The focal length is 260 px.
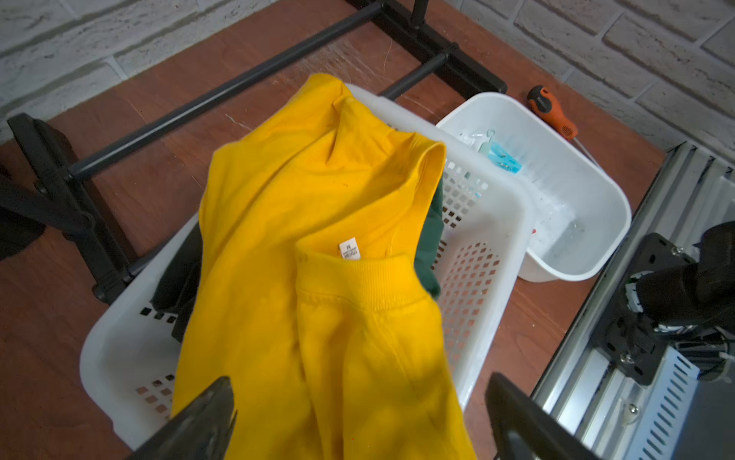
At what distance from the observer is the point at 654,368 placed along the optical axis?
1.022 ft

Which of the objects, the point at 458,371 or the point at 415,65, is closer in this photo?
the point at 458,371

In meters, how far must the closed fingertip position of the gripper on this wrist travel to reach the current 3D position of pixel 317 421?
0.056

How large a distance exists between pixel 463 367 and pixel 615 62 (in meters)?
0.581

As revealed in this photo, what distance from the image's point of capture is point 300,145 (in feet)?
0.739

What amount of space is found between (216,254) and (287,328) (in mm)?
81

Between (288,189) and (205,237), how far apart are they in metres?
0.078

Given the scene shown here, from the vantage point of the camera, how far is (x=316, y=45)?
442 mm

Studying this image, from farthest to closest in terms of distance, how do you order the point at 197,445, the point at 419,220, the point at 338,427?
1. the point at 419,220
2. the point at 338,427
3. the point at 197,445

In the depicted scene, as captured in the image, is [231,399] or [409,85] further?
[409,85]

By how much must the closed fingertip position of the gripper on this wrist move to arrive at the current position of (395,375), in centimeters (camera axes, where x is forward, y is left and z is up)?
(2.0, -1.5, -0.7)

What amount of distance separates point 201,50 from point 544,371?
69.6 cm

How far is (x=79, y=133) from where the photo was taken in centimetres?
37.6

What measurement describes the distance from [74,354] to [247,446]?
303 mm

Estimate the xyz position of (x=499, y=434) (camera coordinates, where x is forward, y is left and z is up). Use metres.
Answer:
(0.085, -0.045, -0.061)

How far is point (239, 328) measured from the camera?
0.155 m

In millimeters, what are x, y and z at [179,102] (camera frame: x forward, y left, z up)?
(411, 291, 201)

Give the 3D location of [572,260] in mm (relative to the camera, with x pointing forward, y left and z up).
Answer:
(331, -271, -27)

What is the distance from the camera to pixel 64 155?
33.2 cm

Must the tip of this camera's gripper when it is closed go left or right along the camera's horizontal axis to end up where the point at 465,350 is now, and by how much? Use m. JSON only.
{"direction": "right", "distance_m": 0.084}

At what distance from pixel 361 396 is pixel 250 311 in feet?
0.277

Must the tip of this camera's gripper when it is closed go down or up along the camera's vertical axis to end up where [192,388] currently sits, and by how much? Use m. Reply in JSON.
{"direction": "down", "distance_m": 0.030}

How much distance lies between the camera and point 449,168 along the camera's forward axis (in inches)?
11.47

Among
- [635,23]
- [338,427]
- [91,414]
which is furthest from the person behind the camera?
[635,23]

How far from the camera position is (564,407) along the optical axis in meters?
0.299

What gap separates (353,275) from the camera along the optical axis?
0.420 feet

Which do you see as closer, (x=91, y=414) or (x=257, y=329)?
(x=257, y=329)
